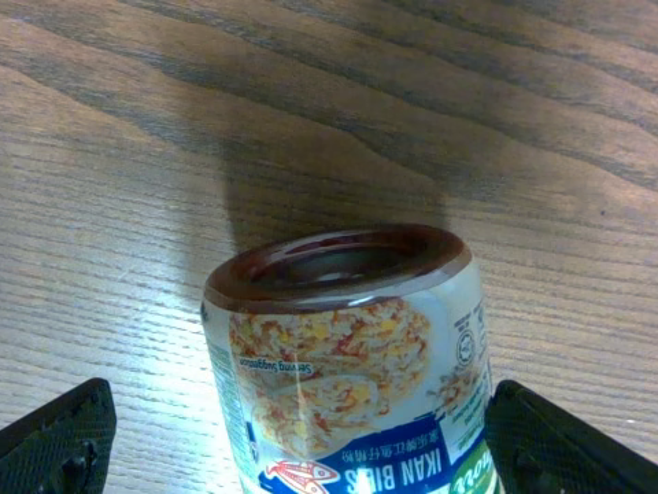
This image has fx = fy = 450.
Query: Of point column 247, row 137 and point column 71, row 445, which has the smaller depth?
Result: Point column 71, row 445.
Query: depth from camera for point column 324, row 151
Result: Around 13.7 centimetres.
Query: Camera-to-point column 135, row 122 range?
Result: Around 13.1 centimetres.
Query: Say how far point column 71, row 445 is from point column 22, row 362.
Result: Around 8.8 centimetres.
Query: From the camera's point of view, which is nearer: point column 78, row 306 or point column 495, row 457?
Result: Point column 495, row 457.
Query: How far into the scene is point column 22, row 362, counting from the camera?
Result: Around 14.3 centimetres.
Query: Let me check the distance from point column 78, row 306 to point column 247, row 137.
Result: Around 7.9 centimetres.
